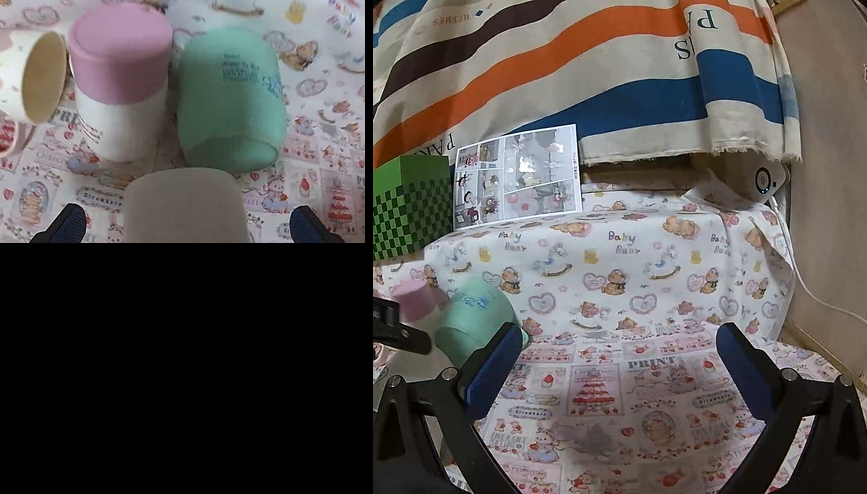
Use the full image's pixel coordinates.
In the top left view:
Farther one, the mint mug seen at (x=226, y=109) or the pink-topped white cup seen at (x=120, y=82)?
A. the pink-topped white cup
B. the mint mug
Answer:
B
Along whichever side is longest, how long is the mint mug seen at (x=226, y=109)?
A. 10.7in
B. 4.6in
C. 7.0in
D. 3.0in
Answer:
B
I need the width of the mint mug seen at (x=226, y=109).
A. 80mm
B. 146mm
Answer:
A
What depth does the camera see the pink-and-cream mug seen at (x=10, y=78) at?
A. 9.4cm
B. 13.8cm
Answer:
B
